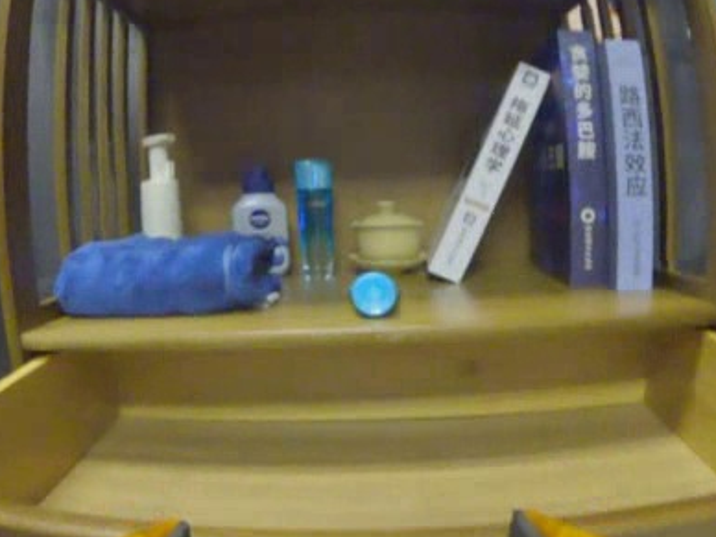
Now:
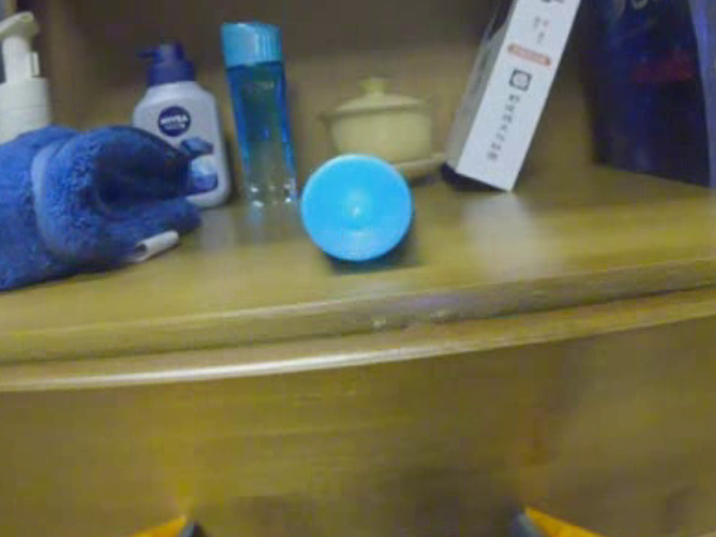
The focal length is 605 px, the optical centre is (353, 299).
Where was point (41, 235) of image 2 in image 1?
[227, 292]
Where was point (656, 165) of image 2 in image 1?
[551, 266]
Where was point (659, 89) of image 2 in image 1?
[555, 222]
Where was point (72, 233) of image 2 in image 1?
[242, 293]
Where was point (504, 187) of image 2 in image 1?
[455, 281]
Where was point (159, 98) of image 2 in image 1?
[250, 202]
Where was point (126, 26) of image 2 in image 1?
[220, 135]
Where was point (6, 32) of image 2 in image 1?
[154, 144]
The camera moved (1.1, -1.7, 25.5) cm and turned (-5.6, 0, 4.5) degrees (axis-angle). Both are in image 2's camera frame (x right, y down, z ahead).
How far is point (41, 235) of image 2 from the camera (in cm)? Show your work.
In image 1: (227, 292)
Lens distortion: too large to triangulate
Depth by eye ~ 19.1 cm
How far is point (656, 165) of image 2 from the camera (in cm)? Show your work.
In image 1: (551, 266)
Lens distortion: too large to triangulate
Depth by eye ~ 32.9 cm
